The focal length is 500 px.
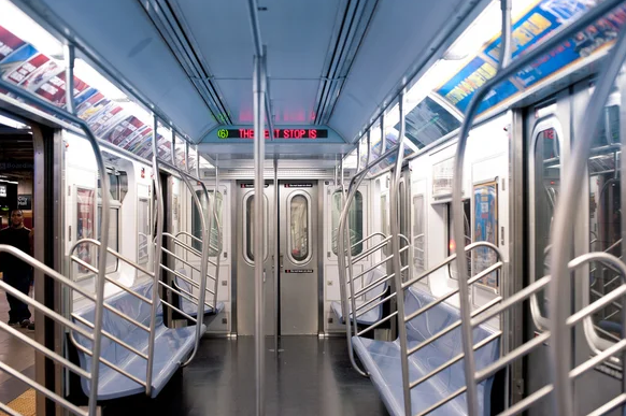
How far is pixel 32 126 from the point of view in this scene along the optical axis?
337 centimetres

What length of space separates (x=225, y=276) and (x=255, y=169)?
19.7 feet

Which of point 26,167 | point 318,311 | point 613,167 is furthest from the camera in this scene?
point 26,167

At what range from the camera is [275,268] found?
296 inches

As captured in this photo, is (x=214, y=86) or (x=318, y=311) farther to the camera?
(x=318, y=311)

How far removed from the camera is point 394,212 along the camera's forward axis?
8.79 ft

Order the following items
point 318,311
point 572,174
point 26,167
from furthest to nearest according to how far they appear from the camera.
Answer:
point 26,167
point 318,311
point 572,174

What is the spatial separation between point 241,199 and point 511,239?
17.7 feet

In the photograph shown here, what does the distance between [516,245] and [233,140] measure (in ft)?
9.34

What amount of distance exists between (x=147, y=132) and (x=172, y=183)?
1.49m

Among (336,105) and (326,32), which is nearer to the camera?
(326,32)

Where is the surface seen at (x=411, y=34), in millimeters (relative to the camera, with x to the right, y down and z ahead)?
(510, -897, 2577)

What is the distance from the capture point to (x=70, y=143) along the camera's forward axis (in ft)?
12.5

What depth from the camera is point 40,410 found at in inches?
135

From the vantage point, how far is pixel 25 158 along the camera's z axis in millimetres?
11986

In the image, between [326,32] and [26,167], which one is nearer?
[326,32]

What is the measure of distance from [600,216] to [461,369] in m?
1.72

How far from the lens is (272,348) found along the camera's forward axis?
22.9 feet

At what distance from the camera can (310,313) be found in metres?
7.80

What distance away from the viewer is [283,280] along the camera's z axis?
783 cm

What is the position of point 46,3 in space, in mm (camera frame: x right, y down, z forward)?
(-1141, -876, 2135)

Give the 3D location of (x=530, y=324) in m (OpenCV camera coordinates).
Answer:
(1.29, 0.69, 2.95)

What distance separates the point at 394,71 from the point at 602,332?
1825mm
